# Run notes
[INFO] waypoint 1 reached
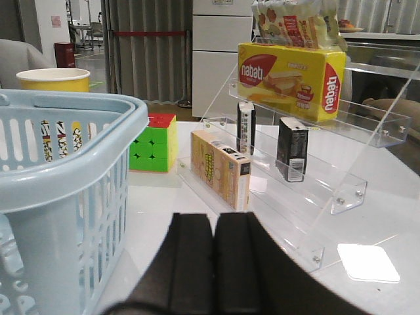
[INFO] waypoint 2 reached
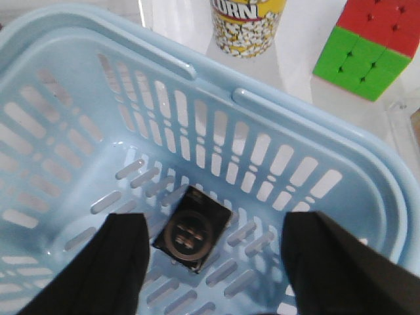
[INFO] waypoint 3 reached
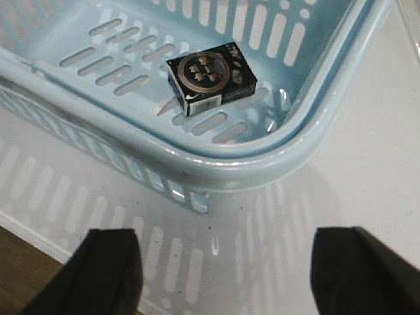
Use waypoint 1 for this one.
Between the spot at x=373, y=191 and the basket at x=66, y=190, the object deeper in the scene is the spot at x=373, y=191.
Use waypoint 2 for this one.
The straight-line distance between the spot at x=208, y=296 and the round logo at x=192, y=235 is 6.7cm.
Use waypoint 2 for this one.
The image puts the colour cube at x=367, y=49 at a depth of 36.7cm.
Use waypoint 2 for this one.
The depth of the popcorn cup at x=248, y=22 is 38.4cm.
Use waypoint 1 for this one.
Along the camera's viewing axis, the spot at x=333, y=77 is 42.5cm out.
